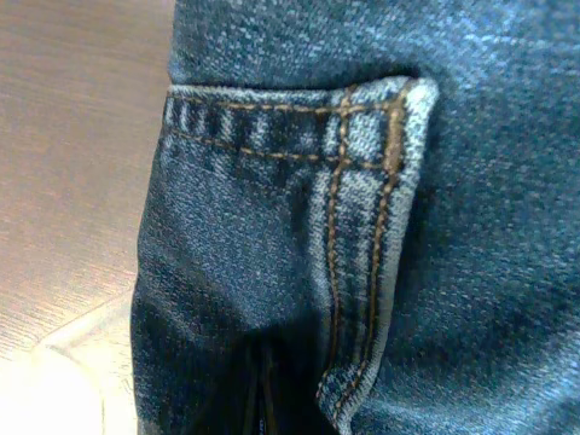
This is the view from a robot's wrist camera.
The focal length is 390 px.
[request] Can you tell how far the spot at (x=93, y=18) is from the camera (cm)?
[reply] 17.9
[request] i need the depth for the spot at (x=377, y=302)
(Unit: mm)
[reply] 108
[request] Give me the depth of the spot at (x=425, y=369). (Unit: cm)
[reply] 11.1
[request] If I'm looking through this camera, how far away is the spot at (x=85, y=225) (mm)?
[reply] 191
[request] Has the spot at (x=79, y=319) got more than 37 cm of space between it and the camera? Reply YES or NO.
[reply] NO
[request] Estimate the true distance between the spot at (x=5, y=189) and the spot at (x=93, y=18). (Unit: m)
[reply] 0.100
